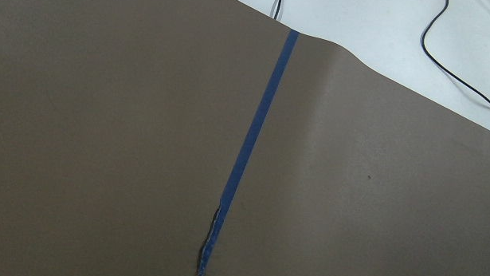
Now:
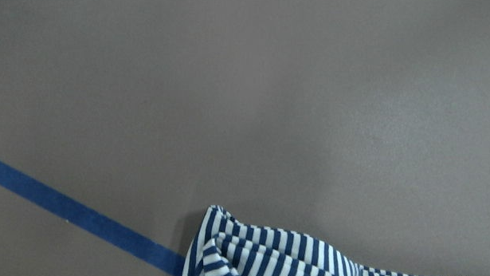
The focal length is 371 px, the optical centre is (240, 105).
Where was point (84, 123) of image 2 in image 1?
out of view
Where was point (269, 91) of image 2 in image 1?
out of view
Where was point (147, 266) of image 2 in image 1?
out of view
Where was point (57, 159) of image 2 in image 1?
out of view
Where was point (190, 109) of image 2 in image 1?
out of view
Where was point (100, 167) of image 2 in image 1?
out of view
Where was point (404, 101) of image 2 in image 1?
out of view
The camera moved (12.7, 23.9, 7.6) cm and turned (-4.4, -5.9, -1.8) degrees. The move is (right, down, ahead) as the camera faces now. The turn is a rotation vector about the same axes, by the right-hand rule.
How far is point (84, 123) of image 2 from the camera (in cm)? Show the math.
Match in image 1: out of view, so can't triangulate
Depth ≈ 19.7 cm
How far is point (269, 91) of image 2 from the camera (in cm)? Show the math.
Match in image 1: out of view, so can't triangulate
Depth ≈ 21.9 cm
